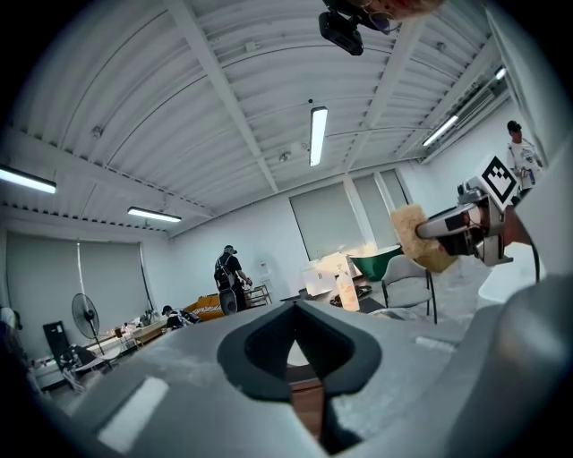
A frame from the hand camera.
Query: the surface at (260, 179) or the surface at (335, 131) nearer to camera
Result: The surface at (335, 131), it seems.
Query: the surface at (329, 246) or the surface at (316, 151) nearer to camera
Result: The surface at (316, 151), it seems.
Query: the surface at (333, 285) or the surface at (379, 175) nearer to camera
Result: The surface at (333, 285), it seems.
Query: What's the distance to the surface at (390, 227) from the camera position?
Result: It's 3.10 metres away.
